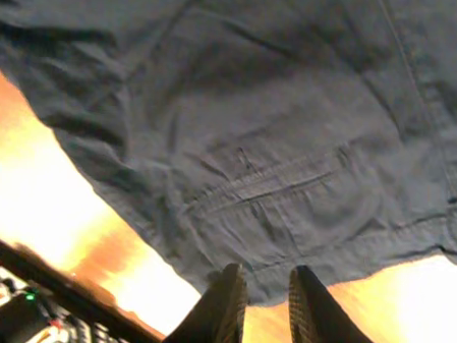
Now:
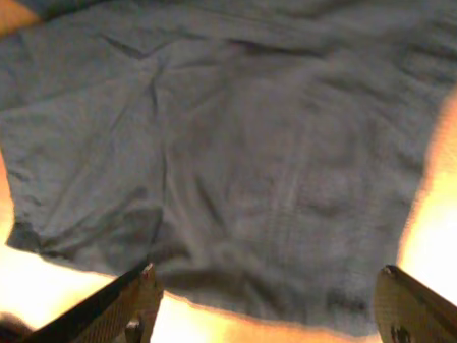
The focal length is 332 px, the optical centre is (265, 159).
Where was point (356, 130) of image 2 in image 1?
out of view
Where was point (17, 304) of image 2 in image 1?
[33, 240]
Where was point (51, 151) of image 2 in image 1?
[71, 84]
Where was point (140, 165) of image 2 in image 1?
[183, 123]
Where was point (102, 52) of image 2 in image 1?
out of view
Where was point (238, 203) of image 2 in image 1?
[308, 196]
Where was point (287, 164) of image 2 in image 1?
[390, 163]
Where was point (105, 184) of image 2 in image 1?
[135, 138]
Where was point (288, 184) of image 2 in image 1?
[384, 189]
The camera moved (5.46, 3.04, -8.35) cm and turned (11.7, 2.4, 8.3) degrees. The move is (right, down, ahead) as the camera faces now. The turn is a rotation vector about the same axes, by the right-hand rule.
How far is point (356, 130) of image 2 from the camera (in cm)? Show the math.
Match in image 1: out of view, so can't triangulate
Depth ≈ 26.8 cm
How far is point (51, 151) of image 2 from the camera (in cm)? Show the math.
Match in image 1: (71, 84)
Lens distortion: small
Without the rotation = (71, 84) rotated by (-11.7, -2.4, -8.3) degrees = (51, 182)
Shift in y = 182 − 151 = 31 px
Pixels from centre = 182 − 159 = 23 px
Depth = (focal length × move down − pixels from centre × move ahead) ÷ shift = (332 × 3.04 − 23 × (-8.35)) ÷ 31 = (1009.28 − (-192.05)) ÷ 31 = 1201.33 ÷ 31 = 38.8 cm
